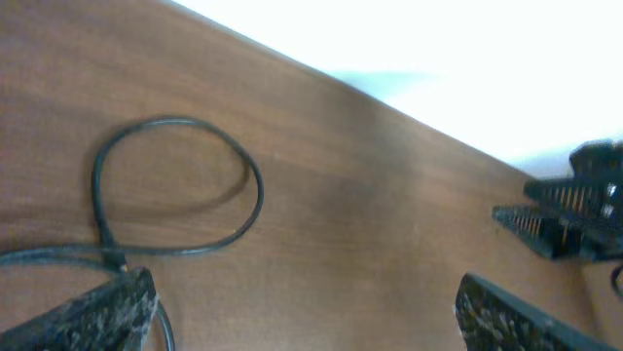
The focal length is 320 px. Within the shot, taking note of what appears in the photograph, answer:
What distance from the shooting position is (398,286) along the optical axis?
1.294ft

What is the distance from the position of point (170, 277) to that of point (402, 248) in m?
0.290

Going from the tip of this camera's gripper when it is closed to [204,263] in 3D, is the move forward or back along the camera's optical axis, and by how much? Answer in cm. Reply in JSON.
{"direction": "forward", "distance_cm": 17.1}

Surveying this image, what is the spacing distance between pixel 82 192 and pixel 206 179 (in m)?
0.095

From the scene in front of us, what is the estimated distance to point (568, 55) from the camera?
1.390ft

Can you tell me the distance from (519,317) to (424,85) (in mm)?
454

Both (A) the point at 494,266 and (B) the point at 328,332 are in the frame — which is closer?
(B) the point at 328,332

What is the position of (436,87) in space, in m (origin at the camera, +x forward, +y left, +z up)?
(0.480, -0.189, 0.135)

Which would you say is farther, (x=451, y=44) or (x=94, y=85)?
(x=451, y=44)

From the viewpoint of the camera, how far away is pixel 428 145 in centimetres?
54.9

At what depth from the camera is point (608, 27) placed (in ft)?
1.252

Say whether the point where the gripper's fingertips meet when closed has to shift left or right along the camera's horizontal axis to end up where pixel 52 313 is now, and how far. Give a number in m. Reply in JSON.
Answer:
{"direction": "left", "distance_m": 0.052}

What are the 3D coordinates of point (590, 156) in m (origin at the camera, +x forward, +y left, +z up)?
(0.355, -0.316, 0.022)

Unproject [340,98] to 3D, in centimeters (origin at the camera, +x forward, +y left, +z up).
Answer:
(44.5, -3.9, 10.8)

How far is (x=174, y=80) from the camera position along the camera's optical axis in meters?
0.303

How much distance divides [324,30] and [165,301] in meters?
0.326

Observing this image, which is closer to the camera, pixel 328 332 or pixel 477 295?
pixel 477 295

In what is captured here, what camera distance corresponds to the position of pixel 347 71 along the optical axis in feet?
1.447

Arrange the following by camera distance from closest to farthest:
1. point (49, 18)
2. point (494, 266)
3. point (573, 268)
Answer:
1. point (49, 18)
2. point (494, 266)
3. point (573, 268)

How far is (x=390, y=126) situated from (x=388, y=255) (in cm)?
20.5

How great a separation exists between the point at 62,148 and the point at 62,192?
3.4 cm

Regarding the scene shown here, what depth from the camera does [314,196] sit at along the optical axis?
1.184 feet

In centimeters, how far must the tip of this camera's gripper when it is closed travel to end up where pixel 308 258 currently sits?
23.9

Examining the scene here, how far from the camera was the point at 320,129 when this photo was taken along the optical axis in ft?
1.319

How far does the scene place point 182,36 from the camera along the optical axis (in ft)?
1.066

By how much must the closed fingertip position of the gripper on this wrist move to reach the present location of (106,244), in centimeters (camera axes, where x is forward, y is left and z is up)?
(13.3, 14.9, -1.6)

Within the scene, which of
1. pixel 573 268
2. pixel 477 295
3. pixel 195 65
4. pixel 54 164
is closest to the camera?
pixel 477 295
